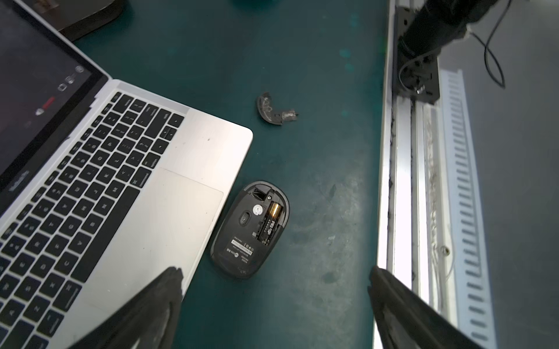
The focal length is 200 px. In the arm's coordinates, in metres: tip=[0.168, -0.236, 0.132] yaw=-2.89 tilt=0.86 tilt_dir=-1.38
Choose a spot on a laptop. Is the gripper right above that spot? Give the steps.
Laptop: pixel (121, 165)
Where the gripper would land: (268, 265)
Offset right in the picture ≈ -0.176 m
Offset up in the picture ≈ 0.102 m
Picture right, in the arm's axes = (cos(yaw), sin(yaw)) = (cos(-2.89), sin(-2.89)) = (-0.969, -0.249)
Picture up, in the arm's axes = (-sin(yaw), cos(yaw)) = (0.249, -0.969)
Move = offset right · picture right + offset up · picture up = -0.176 · (-0.969, -0.249) + 0.102 · (0.249, -0.969) = (0.196, -0.055) m
New position = tip + move = (0.168, -0.236) + (0.196, -0.055) = (0.364, -0.291) m
Length of the move = √(0.196² + (-0.055)²) = 0.204 m
Lined up (within 0.02 m)? 0.204 ≥ 0.02, so no
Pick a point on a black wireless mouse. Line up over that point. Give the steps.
Black wireless mouse: pixel (253, 226)
Where the gripper would land: (268, 265)
Offset right in the picture ≈ -0.017 m
Offset up in the picture ≈ 0.035 m
Picture right, in the arm's axes = (cos(yaw), sin(yaw)) = (cos(-2.89), sin(-2.89)) = (-0.969, -0.249)
Picture up, in the arm's axes = (-sin(yaw), cos(yaw)) = (0.249, -0.969)
Move = offset right · picture right + offset up · picture up = -0.017 · (-0.969, -0.249) + 0.035 · (0.249, -0.969) = (0.025, -0.030) m
New position = tip + move = (0.168, -0.236) + (0.025, -0.030) = (0.193, -0.266) m
Length of the move = √(0.025² + (-0.030)²) = 0.039 m
Lined up before the move (within 0.02 m)? 0.039 ≥ 0.02, so no
